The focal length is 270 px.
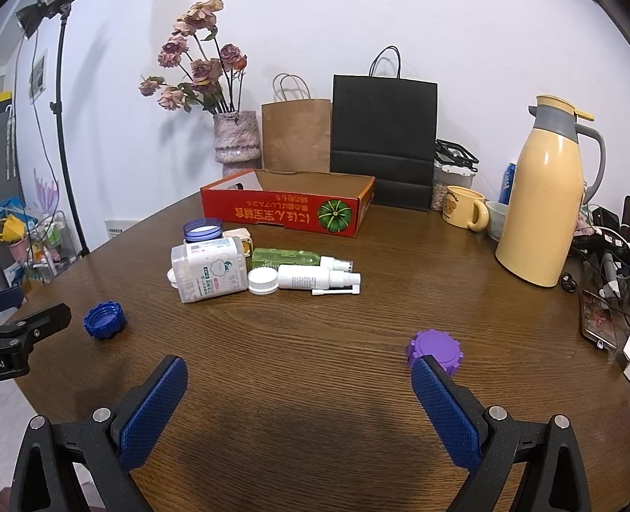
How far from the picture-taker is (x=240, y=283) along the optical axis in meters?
0.301

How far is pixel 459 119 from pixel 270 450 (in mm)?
797

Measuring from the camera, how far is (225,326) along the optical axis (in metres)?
0.260

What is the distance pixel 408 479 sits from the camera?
0.410 feet

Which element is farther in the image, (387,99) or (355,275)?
(387,99)

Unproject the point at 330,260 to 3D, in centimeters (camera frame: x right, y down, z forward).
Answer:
(1.9, 0.6, 33.4)

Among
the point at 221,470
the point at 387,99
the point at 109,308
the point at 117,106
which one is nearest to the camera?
the point at 221,470

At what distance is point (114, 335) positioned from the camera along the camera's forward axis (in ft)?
0.759

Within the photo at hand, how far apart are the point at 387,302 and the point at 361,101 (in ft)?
1.610

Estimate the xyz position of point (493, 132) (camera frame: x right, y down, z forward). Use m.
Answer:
(0.498, -0.353, 0.574)

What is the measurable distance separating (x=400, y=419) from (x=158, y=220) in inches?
24.55

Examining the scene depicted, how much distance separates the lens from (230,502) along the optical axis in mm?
108

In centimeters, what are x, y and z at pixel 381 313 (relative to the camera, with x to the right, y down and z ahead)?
(7.2, 6.2, 28.2)

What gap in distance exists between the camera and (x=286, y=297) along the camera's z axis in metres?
0.308

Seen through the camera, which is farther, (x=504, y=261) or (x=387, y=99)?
(x=387, y=99)

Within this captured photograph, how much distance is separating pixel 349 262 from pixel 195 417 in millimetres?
245

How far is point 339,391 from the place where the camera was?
0.640ft

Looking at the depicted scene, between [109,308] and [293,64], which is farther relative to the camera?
[293,64]

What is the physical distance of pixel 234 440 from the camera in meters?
0.152

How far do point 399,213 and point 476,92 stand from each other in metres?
0.436

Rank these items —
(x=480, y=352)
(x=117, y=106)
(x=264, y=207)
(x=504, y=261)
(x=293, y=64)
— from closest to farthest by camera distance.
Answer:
(x=480, y=352) < (x=504, y=261) < (x=264, y=207) < (x=293, y=64) < (x=117, y=106)

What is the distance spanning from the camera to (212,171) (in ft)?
2.760

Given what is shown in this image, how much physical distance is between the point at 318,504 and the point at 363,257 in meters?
0.329
